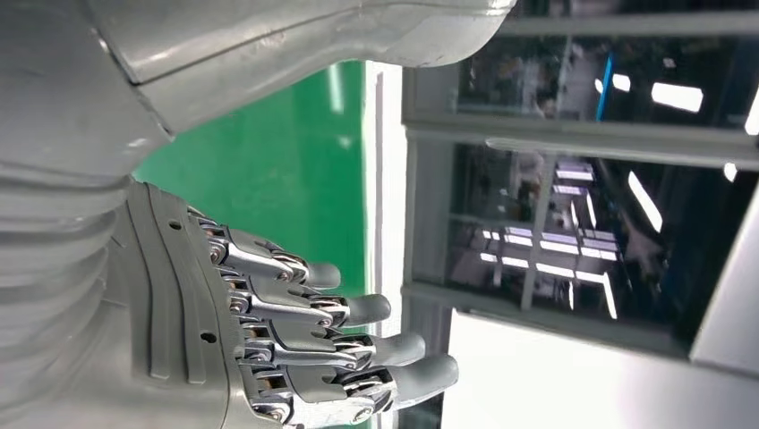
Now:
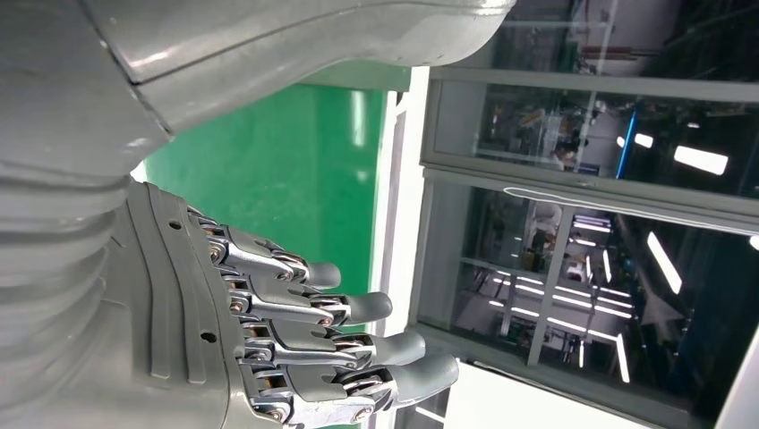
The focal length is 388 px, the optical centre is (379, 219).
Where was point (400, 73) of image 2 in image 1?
hidden
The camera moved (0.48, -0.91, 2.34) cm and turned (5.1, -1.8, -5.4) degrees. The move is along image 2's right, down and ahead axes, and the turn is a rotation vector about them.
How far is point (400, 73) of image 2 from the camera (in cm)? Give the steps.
Match in image 1: hidden, so can't triangulate
Depth by eye ≈ 66.2 cm
